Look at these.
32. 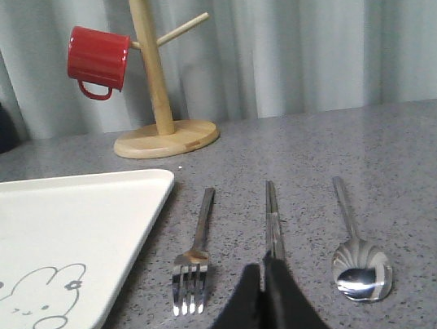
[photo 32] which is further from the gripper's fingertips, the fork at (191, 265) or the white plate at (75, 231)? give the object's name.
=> The white plate
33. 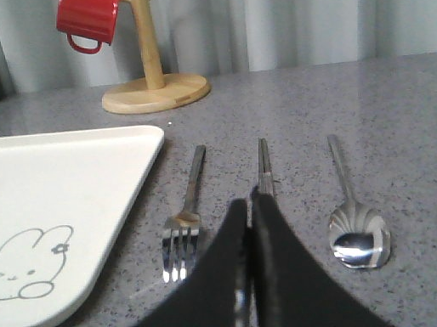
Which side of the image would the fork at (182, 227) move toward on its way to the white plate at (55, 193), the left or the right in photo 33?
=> Left
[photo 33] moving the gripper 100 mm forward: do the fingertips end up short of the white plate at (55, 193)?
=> Yes
